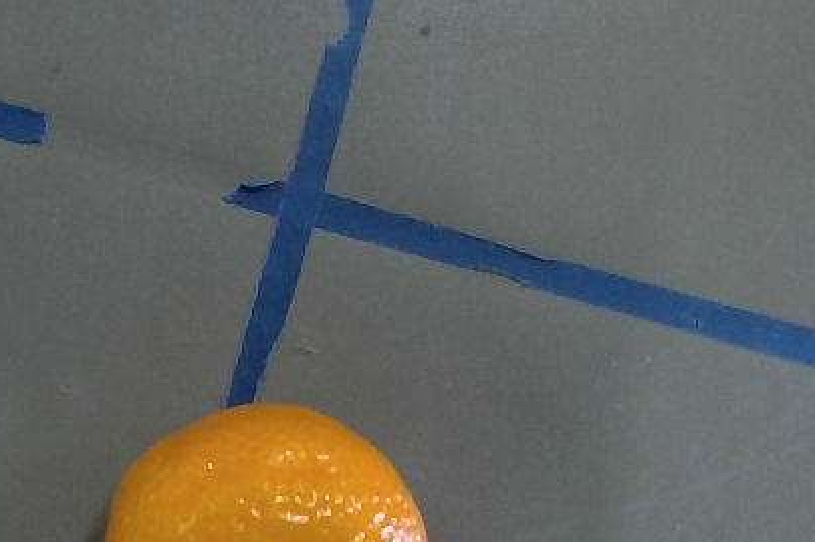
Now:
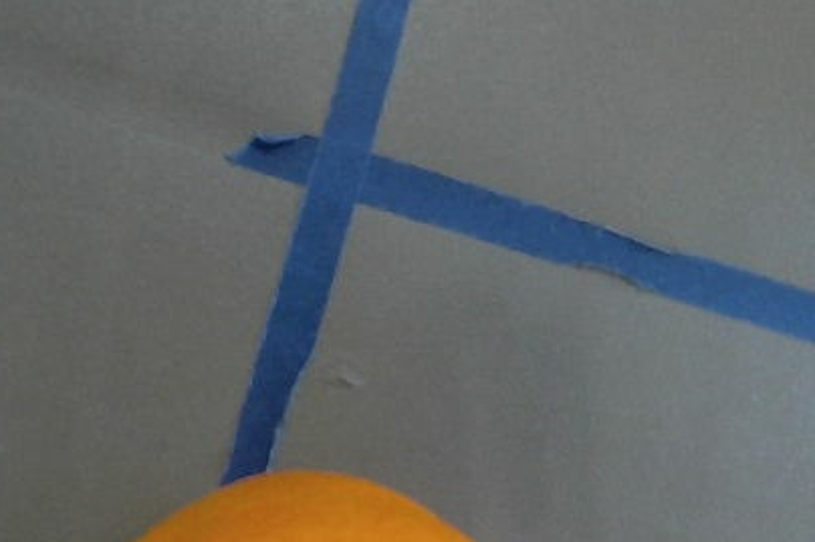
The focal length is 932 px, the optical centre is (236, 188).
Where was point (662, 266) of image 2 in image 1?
[541, 269]
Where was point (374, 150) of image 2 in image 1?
[326, 190]
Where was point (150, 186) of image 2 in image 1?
[171, 218]
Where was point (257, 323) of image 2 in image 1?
[244, 310]
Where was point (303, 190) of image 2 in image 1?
[275, 219]
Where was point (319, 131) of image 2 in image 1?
[286, 179]
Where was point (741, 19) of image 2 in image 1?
[602, 88]
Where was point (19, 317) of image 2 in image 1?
[86, 306]
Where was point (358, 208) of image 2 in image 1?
[314, 231]
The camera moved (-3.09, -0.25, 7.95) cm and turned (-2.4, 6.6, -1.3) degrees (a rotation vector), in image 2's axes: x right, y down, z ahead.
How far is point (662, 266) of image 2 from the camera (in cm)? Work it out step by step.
In image 1: (541, 269)
Lens distortion: small
With the camera's turn undone = (541, 269) rotated by (2.4, -6.6, 1.3) degrees = (424, 233)
Shift in x = 424 - 662 = -238 px
Pixels from centre = 424 - 236 = 188 px
Depth = (focal length × move right - pixels from centre × move ahead) / shift = (932 × (-3.09) - 188 × 7.95) / (-238) = (-2879.88 - 1494.6) / (-238) = -4374.48 / (-238) = 18.4 cm
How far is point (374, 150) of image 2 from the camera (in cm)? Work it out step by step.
In image 1: (326, 190)
Lens distortion: small
With the camera's turn undone = (326, 190) rotated by (2.4, -6.6, 1.3) degrees = (219, 152)
Shift in x = 219 - 374 = -155 px
Pixels from centre = 219 - 236 = -17 px
Depth = (focal length × move right - pixels from centre × move ahead) / shift = (932 × (-3.09) - (-17) × 7.95) / (-155) = (-2879.88 - (-135.15)) / (-155) = -2744.73 / (-155) = 17.7 cm
